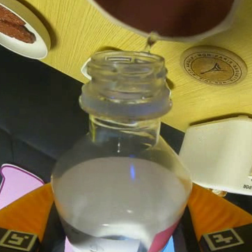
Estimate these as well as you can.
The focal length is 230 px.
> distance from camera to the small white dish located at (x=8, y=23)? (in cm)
The depth is 34.0 cm.
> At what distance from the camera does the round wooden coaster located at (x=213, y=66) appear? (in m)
0.274 m.
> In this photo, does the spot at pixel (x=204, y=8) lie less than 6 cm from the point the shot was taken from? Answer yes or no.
No
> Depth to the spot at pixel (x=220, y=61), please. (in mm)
Roughly 258 mm from the viewpoint.
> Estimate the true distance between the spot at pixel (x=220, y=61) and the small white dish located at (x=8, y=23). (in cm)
Best guess: 37.0 cm.
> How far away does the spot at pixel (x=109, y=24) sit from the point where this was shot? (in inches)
The camera is 11.0 in from the spot at pixel (x=109, y=24).
